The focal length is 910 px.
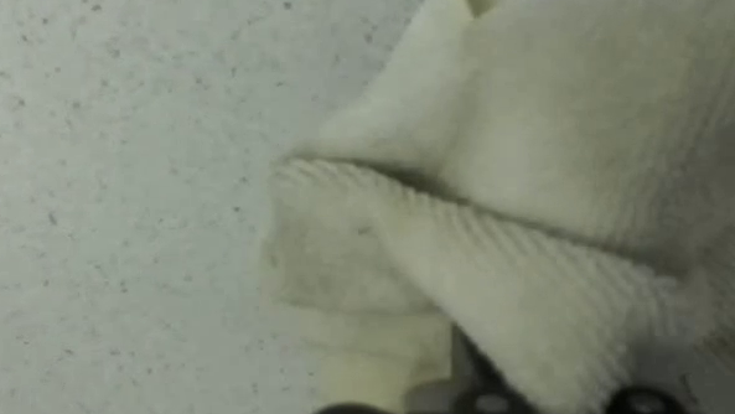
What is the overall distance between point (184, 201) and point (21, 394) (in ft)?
0.391

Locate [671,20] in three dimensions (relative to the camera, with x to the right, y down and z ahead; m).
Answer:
(0.047, -0.029, 0.144)

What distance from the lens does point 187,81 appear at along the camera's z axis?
27.3cm

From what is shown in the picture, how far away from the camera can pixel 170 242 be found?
1.004ft

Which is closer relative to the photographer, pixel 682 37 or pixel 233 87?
pixel 682 37

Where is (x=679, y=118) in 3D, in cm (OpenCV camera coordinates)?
(4.8, -1.3, 14.1)

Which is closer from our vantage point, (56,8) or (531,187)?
(531,187)

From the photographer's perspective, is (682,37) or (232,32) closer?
(682,37)

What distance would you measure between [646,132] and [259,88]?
0.154 meters

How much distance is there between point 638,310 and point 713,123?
0.103 ft

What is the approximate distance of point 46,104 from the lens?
27.9 cm

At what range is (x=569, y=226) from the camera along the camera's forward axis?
14.4 centimetres

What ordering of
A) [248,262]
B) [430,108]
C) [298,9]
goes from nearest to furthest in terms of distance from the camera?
[430,108] → [298,9] → [248,262]

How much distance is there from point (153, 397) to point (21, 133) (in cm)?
11.7

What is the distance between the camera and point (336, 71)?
0.269 m

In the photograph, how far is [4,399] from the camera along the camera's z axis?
35.2 cm

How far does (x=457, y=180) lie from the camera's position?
0.515 ft

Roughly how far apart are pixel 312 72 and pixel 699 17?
0.468 feet

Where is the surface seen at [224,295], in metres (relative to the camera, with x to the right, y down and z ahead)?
(-0.050, 0.031, 0.318)

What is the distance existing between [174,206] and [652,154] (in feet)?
0.623

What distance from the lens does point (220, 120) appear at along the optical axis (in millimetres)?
280

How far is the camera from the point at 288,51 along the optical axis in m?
0.266

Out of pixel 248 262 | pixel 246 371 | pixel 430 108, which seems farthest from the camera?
pixel 246 371
